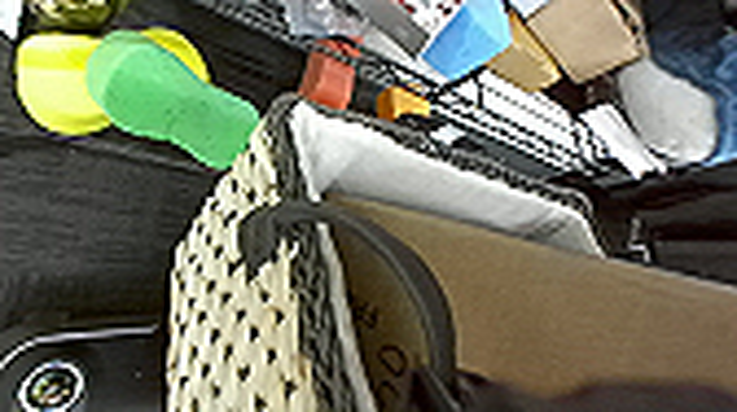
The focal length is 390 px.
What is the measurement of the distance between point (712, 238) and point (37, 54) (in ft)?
5.58

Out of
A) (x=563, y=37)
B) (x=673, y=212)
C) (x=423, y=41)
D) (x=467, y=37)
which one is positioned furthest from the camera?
(x=673, y=212)

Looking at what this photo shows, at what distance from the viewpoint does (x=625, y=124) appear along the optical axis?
0.52m

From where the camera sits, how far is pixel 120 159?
71.8cm

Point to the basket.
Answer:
(234, 317)

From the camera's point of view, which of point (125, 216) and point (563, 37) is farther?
point (125, 216)

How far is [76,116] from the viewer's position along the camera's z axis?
498 millimetres

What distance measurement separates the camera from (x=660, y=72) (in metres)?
0.48

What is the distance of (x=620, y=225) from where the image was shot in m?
1.63

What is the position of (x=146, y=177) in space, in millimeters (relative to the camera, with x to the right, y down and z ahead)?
(-408, -74, 739)

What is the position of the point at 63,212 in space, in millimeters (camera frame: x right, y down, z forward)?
(-499, -7, 650)

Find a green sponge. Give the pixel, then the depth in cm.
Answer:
(164,98), 48.5 cm

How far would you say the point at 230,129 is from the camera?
559mm

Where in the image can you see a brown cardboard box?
(572,309)

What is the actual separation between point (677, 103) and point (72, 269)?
89.5cm

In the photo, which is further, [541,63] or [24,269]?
[24,269]

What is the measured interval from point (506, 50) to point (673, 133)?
229mm

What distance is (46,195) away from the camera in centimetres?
64.0

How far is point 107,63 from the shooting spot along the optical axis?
44.2cm

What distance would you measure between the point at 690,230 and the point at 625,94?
41.97 inches
